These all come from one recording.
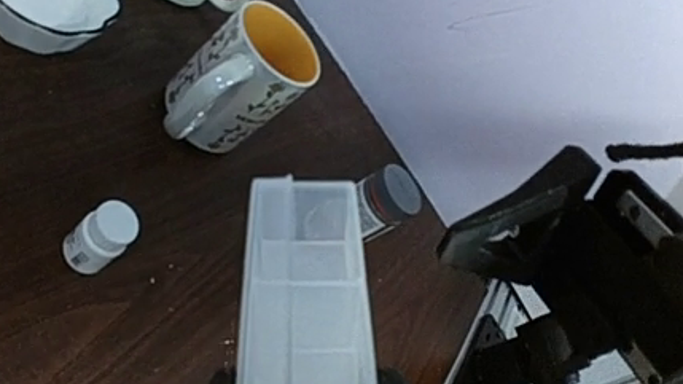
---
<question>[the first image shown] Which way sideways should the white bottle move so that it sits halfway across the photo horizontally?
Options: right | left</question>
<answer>right</answer>
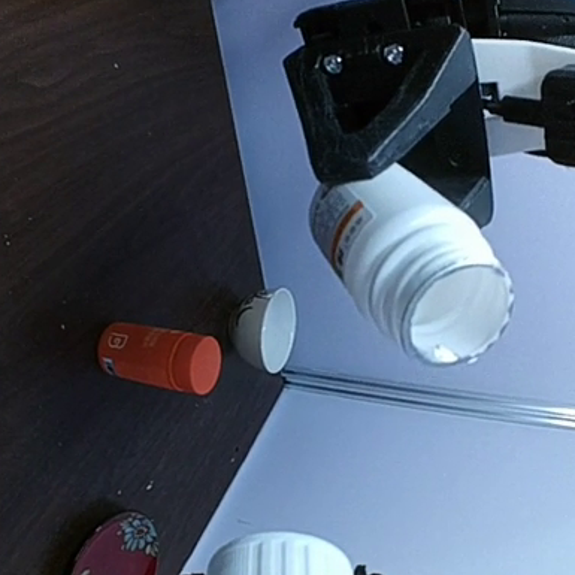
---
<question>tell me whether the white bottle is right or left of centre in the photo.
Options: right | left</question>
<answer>right</answer>
